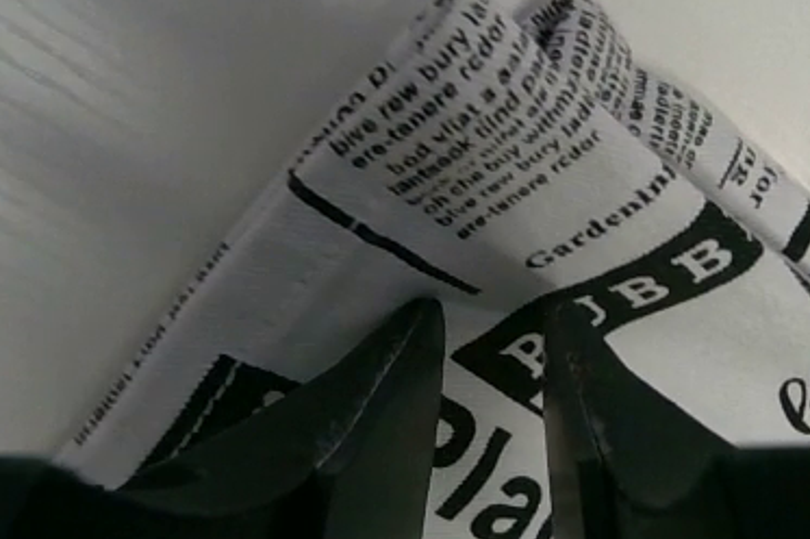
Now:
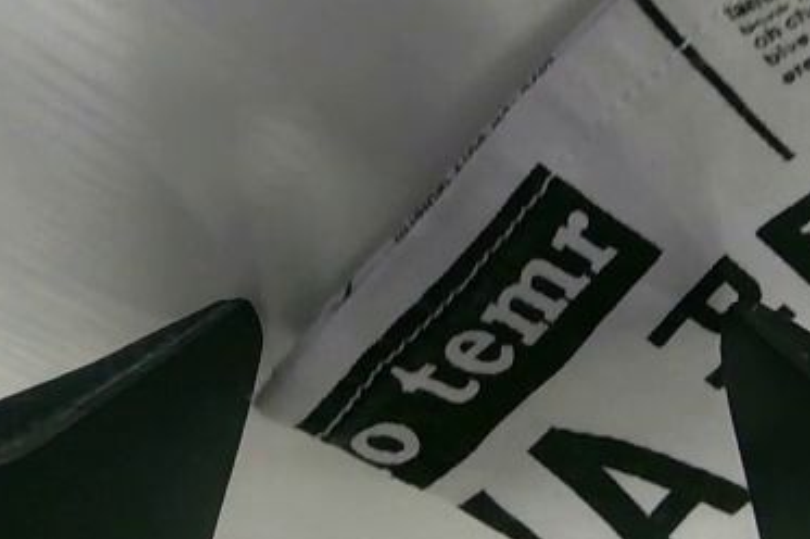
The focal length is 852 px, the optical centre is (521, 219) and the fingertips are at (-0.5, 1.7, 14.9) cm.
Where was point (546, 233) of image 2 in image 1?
[240, 417]
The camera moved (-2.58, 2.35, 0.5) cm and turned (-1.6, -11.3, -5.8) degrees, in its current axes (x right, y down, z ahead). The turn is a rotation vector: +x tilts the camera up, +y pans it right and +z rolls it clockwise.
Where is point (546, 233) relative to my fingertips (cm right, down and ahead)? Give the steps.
Match in image 1: (240, 417)
Lens distortion: small
Without the rotation = (240, 417) rotated by (1.6, 11.3, 5.8) degrees = (402, 364)
Disparity in x = 402 − 546 = -144 px
Pixels from centre = 402 − 521 = -119 px
Depth = (focal length × move right − pixels from centre × move ahead) / disparity = (852 × (-2.58) − (-119) × 0.5) / (-144) = (-2198.16 − (-59.5)) / (-144) = -2138.66 / (-144) = 14.9 cm
Right of the camera = (x − centre x) × depth / focal length = (546 − 521) × 14.9 / 852 = 0.4 cm
Down from the camera = (y − centre y) × depth / focal length = (233 − 219) × 14.9 / 852 = 0.2 cm
From the fingertips = (right, down, depth) − fingertips = (0.4, 0.2, 14.9) − (-0.5, 1.7, 14.9) = (0.9, -1.5, 0.0) cm
Is that point where the fingertips would close? maybe
